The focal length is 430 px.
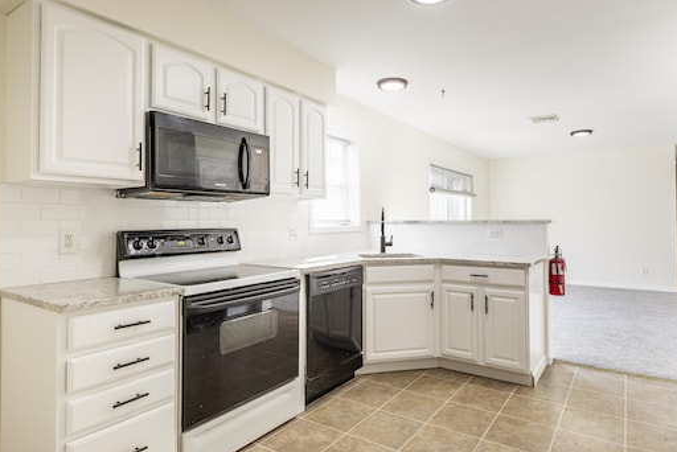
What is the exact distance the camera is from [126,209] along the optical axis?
2.47 m

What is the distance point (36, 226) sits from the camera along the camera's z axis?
215 centimetres

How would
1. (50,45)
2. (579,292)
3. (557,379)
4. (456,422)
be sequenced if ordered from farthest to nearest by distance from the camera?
1. (579,292)
2. (557,379)
3. (456,422)
4. (50,45)

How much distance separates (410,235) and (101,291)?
2.80 metres

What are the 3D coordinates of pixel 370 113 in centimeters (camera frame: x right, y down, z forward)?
(36, -122, 455)

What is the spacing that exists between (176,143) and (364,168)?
239cm

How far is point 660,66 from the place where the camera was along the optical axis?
3.23 meters

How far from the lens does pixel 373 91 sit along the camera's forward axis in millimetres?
3980

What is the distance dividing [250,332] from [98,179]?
1.05 m

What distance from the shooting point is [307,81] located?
3.17 m

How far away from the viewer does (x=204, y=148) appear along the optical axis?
2405 millimetres

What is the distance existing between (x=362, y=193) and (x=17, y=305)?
119 inches

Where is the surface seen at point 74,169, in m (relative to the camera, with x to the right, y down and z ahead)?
(-1.16, -0.25, 1.99)

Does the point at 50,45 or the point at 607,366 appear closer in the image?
the point at 50,45

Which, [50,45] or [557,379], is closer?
[50,45]

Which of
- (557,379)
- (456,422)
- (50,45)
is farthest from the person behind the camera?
(557,379)

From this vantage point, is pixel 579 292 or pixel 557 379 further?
pixel 579 292

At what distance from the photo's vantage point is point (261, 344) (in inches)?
94.3

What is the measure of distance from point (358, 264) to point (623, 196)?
5.92 meters

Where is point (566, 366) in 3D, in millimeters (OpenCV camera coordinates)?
(1831, 1127, 3314)

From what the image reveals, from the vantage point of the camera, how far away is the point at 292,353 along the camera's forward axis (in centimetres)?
262

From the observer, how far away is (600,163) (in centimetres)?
698

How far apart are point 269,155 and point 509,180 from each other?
21.1 ft
